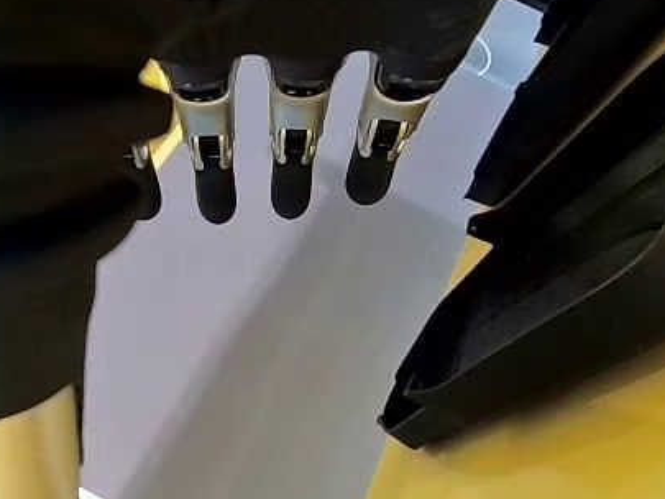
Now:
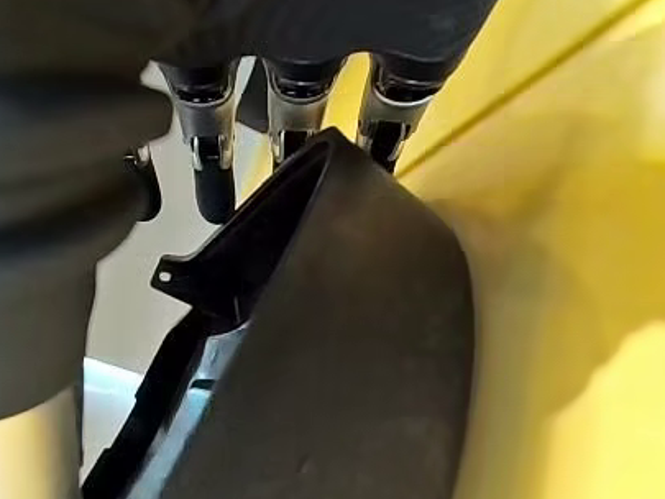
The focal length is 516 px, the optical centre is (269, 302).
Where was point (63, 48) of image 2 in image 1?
on the gripper
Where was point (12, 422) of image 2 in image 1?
on the gripper
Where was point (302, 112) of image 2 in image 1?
on the gripper
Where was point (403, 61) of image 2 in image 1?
on the gripper
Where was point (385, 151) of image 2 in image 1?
on the gripper
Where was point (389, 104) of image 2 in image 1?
on the gripper
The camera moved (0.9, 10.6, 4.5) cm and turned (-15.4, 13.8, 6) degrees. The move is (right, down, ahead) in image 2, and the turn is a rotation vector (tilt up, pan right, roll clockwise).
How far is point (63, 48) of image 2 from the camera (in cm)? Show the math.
Match in image 1: it moves with the camera, so can't triangulate
Depth by eye ≈ 4.8 cm
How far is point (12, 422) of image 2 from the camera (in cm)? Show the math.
Match in image 1: it moves with the camera, so can't triangulate
Depth by eye ≈ 6.6 cm
